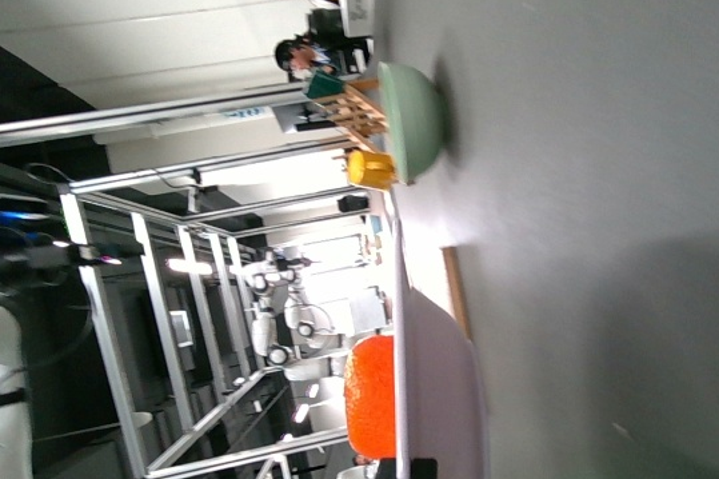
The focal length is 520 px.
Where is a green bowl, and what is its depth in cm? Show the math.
Pixel: (414, 106)
Edge pixels: (406, 66), (426, 170)
Size in the image = √((426 - 406)² + (170 - 66)²) = 106 px
Real size ≈ 11.2 cm
Distance = focal length · real size / size in the image = 520 · 11.2 / 106 = 54.9 cm
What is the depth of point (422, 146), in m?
0.561
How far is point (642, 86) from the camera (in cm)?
19.8
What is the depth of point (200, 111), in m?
1.384
